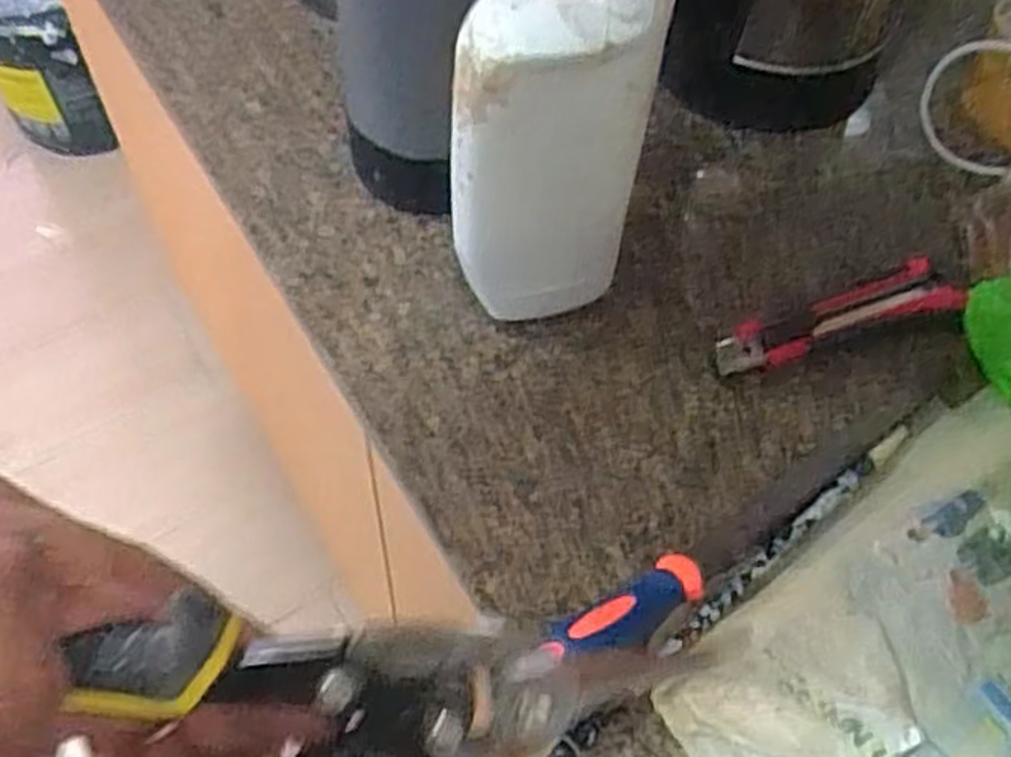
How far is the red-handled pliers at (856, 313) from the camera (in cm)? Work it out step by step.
Edge pixels: (714, 365), (965, 289)
Physical size across the view ≈ 14.4 cm
Size in pixels = √((965 - 714)² + (365 - 289)²) = 262 px
Focal length ≈ 950 px
Distance from the camera = focal length · physical size / size in pixels = 950 · 14.4 / 262 = 52.2 cm
